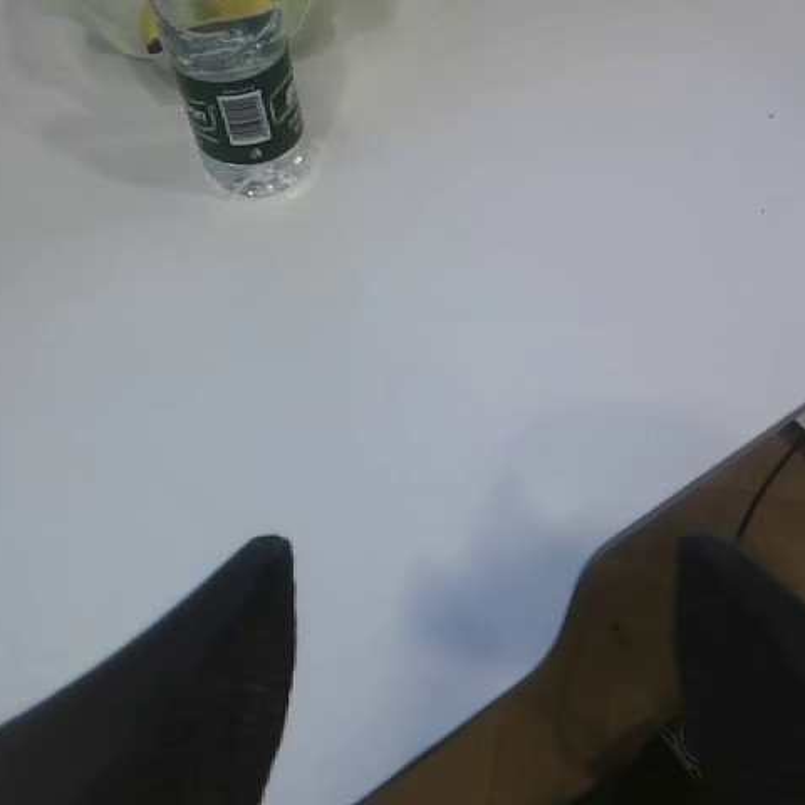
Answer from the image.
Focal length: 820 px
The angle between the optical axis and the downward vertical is 31°.
